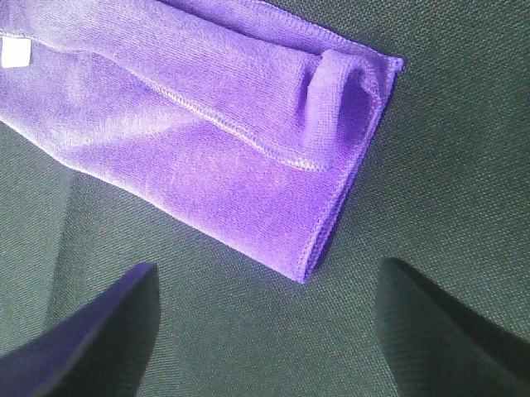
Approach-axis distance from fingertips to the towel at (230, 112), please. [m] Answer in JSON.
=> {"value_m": 0.12}
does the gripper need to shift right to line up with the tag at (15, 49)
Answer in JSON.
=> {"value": false}
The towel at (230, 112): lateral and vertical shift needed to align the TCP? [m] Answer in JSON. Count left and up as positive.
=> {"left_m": 0.02, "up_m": 0.03}
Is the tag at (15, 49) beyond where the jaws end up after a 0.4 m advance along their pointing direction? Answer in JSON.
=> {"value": false}
